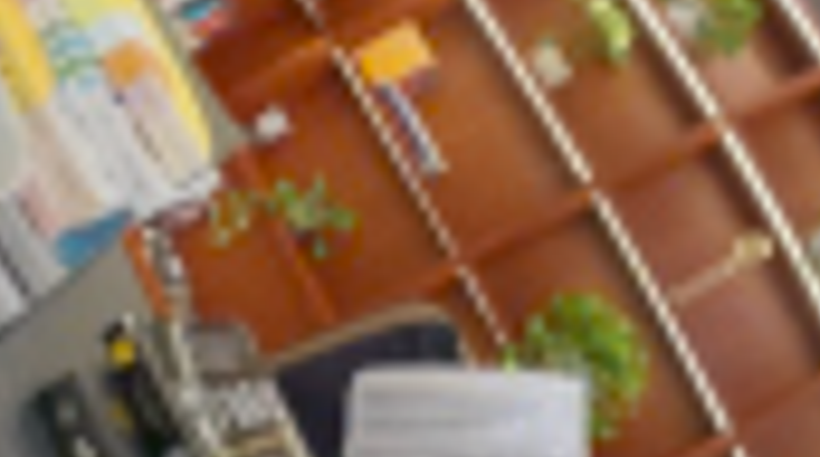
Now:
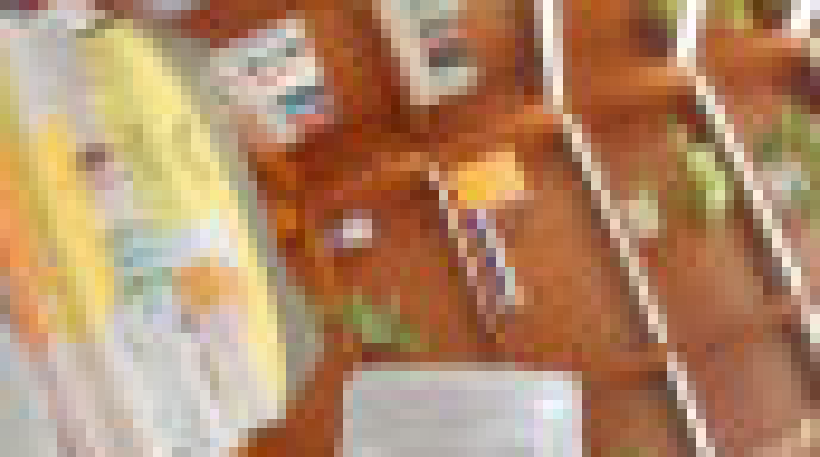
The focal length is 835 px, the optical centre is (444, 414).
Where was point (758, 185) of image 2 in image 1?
[659, 22]
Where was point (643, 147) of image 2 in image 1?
[541, 1]
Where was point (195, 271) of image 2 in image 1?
[119, 52]
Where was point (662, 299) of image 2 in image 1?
[581, 143]
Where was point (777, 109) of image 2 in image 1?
out of view
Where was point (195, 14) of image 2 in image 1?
out of view
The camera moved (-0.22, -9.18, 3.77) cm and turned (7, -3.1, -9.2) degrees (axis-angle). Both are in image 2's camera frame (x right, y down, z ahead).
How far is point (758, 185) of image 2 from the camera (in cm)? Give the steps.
Match in image 1: (659, 22)
Lens distortion: too large to triangulate
Depth by eye ≈ 227.9 cm
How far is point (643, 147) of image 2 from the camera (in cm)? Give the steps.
Match in image 1: (541, 1)
Lens distortion: too large to triangulate
Depth by eye ≈ 252.3 cm
